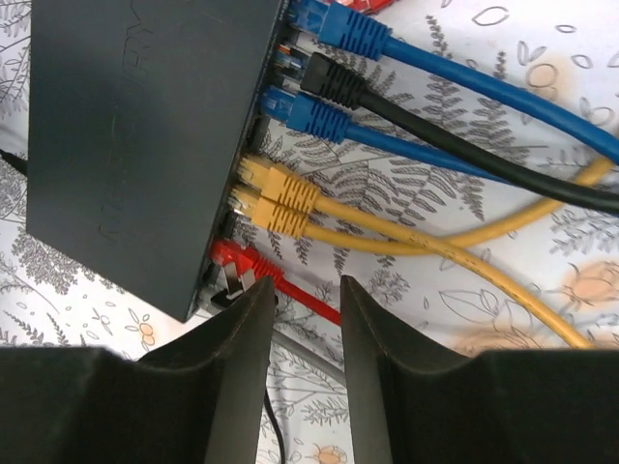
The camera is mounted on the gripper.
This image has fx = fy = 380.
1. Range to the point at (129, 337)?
About 24.2 centimeters.
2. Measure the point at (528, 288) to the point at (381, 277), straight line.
About 6.1 centimeters.
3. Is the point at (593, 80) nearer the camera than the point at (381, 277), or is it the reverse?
The point at (593, 80).
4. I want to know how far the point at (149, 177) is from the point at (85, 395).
About 14.2 centimeters.
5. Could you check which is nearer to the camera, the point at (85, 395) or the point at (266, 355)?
The point at (85, 395).
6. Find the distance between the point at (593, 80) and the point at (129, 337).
About 26.8 centimeters.
